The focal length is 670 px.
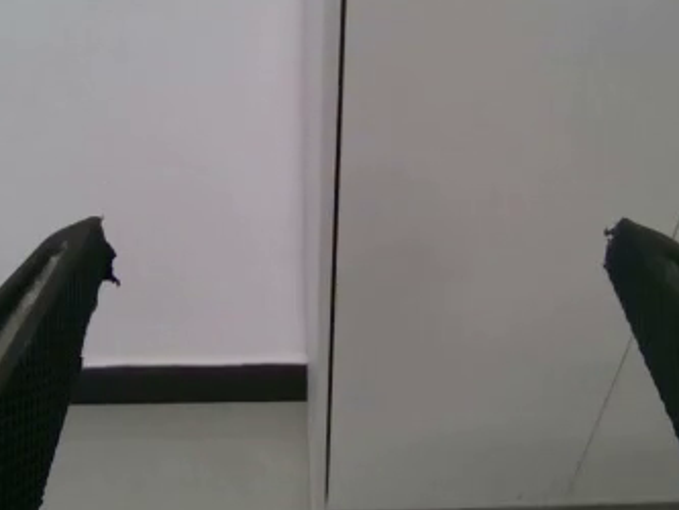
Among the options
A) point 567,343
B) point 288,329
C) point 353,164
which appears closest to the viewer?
point 353,164

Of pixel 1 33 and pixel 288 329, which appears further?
pixel 288 329

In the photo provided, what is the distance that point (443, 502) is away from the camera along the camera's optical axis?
21.53 inches

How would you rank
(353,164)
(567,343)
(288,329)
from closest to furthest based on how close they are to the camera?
(353,164) → (567,343) → (288,329)

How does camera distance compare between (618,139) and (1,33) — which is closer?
(618,139)

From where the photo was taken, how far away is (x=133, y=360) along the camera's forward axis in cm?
69.9

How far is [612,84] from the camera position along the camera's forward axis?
33.9 cm

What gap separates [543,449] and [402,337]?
0.177 meters

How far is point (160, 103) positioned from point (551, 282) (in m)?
0.343

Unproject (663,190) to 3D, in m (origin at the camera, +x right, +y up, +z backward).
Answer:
(0.180, 0.036, -0.380)

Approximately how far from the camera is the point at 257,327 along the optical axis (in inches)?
27.26

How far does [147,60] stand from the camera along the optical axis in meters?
0.530

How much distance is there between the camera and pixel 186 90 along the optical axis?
54.6cm

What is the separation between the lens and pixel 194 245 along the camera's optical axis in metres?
0.629

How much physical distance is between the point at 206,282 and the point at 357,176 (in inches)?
13.43

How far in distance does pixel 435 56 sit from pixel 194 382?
19.79 inches

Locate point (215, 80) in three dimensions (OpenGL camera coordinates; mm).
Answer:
(-104, 144, -544)

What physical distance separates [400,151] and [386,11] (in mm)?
72

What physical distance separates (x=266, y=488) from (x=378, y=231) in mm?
399

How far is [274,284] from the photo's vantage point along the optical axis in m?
0.663

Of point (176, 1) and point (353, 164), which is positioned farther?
point (176, 1)

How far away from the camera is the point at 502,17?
0.313 meters

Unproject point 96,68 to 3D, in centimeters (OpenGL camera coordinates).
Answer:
(-19.8, 15.1, -53.0)
